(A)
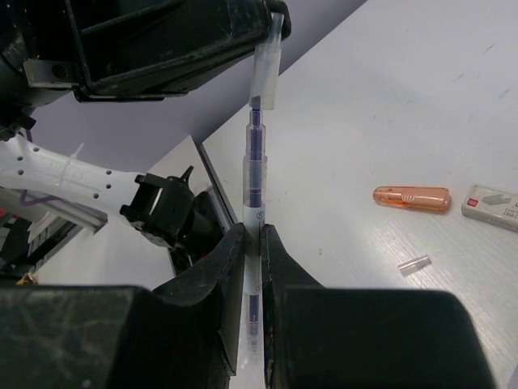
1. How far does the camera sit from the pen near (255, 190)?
The camera is 13.1 cm from the pen near (255, 190).
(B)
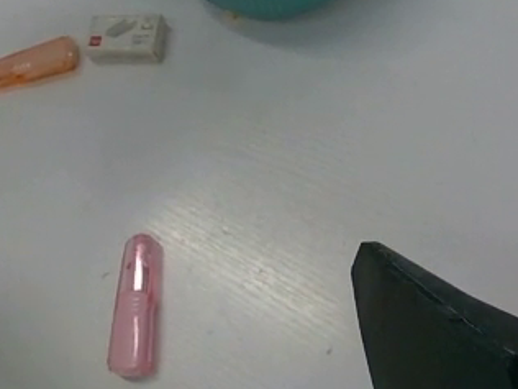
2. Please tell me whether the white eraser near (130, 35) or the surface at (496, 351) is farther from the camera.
The white eraser near (130, 35) is further.
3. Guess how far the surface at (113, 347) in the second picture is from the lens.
Estimated at 37.5 cm.
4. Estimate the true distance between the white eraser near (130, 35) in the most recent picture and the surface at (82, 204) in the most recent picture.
12.2 cm
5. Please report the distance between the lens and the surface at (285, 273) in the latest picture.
I'd say 38.0 cm.
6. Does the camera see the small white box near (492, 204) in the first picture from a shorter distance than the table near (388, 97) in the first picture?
Yes
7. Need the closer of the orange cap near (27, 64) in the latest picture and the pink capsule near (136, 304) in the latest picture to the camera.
The pink capsule.
